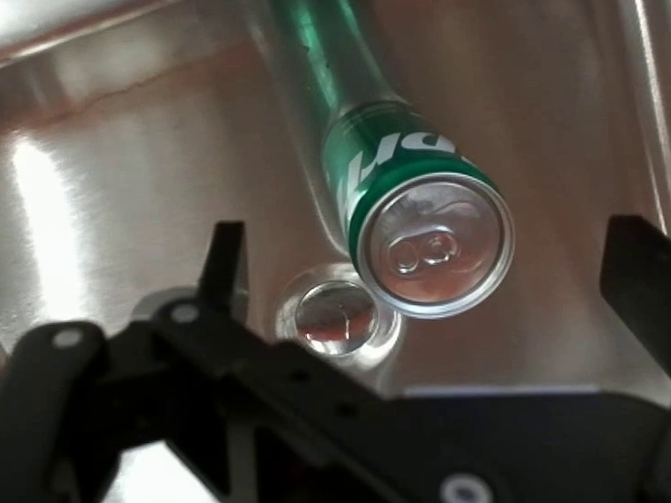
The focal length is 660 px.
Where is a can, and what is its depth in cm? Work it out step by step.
Position in the image: (425, 218)
Opposite edges: (347, 241), (482, 173)
Size in the image = √((482 − 347)² + (241 − 173)²) = 151 px
Actual size ≈ 5.0 cm
Depth = focal length × actual size ÷ size in the image = 660 × 5.0 ÷ 151 = 21.9 cm
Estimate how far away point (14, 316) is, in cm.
31.7
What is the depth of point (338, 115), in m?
0.303
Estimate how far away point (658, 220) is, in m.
0.316
